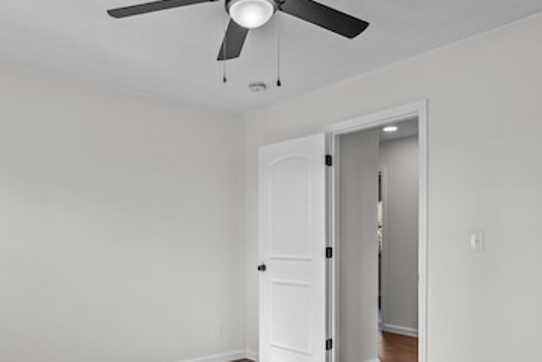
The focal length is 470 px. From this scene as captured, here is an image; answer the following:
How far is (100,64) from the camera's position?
3493mm

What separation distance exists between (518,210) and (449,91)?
91cm

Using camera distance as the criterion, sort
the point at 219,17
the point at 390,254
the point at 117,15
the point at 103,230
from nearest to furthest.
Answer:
the point at 117,15, the point at 219,17, the point at 103,230, the point at 390,254

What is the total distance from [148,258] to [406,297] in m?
3.52

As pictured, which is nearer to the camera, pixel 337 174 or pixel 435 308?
pixel 435 308

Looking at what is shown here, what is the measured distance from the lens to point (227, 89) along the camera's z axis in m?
4.16

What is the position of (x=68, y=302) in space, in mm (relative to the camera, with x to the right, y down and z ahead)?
(-1617, 971, 3581)

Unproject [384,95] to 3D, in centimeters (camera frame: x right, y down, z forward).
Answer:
(84, -62, 371)

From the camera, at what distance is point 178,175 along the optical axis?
4415 mm

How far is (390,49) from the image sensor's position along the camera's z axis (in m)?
3.37

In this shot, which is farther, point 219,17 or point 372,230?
point 372,230

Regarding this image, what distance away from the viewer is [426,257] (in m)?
3.31

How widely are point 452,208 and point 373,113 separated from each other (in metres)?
0.97

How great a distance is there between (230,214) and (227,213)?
39mm

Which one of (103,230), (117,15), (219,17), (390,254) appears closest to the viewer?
(117,15)

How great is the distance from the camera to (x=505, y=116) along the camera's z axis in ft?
9.95

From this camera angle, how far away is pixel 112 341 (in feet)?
12.4

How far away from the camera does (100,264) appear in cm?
380

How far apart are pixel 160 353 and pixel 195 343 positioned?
0.38m

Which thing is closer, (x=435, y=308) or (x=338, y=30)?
(x=338, y=30)

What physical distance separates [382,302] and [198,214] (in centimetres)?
309

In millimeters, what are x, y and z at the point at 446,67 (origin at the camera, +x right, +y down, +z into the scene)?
(1151, -740, 3348)

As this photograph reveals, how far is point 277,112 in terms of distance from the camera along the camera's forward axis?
15.3 feet
